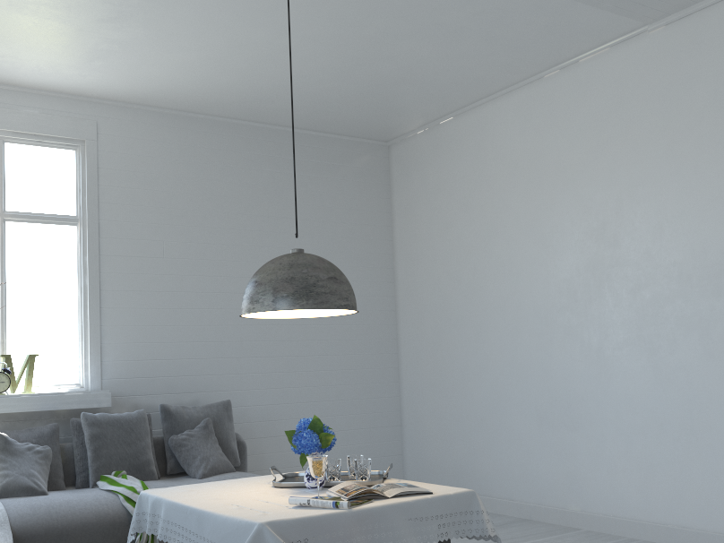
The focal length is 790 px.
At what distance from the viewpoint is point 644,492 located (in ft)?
18.6

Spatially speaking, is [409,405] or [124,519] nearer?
[124,519]

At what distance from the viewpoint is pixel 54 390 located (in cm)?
628

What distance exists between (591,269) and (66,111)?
444 cm

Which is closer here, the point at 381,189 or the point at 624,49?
the point at 624,49

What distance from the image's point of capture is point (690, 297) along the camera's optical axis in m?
5.46

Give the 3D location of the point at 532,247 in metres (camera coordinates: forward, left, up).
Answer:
(6.69, -1.43, 0.20)

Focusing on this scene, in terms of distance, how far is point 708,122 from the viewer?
5418 mm

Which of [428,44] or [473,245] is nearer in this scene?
[428,44]

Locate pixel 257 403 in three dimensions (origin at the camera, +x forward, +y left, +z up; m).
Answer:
(7.24, 0.96, -1.22)

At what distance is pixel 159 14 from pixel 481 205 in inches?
129

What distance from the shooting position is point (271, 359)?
24.2ft

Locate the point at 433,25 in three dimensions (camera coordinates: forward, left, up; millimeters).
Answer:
(5659, -497, 1716)

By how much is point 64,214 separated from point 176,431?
2.03 metres

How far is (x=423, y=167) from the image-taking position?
7.96 m

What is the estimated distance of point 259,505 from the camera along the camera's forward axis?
11.5ft

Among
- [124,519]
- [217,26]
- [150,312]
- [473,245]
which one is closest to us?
[124,519]

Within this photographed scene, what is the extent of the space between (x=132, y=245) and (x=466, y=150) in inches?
123

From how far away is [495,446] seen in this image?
22.8 ft

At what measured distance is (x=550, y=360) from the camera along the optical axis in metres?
6.47

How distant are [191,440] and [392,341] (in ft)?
8.82

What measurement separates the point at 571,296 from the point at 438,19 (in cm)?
236

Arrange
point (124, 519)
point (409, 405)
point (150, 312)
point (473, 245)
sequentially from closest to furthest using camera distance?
1. point (124, 519)
2. point (150, 312)
3. point (473, 245)
4. point (409, 405)
